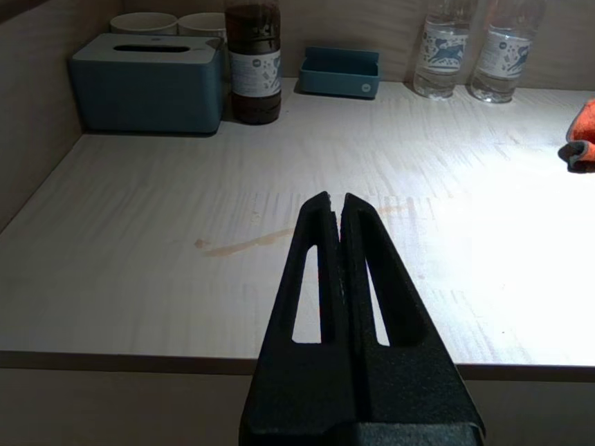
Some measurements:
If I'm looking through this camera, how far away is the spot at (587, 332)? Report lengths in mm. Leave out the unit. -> 339
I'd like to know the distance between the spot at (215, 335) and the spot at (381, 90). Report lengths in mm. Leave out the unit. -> 500
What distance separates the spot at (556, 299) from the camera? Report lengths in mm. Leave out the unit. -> 364
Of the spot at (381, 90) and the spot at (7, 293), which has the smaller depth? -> spot at (7, 293)
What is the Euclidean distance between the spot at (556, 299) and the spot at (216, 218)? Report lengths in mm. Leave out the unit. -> 301
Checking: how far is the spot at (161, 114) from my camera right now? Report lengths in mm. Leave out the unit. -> 525
